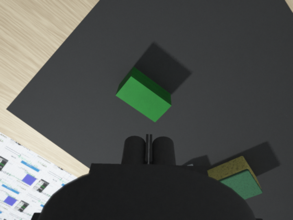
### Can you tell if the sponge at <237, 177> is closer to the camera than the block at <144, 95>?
Nope.

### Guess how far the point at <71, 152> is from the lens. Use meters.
0.463 meters.

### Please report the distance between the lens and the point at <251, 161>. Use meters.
0.454 meters.

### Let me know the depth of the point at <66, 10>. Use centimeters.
33.1 centimeters.

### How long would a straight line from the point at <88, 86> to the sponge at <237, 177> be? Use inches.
11.6 inches.

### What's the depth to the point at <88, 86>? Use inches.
15.3 inches.

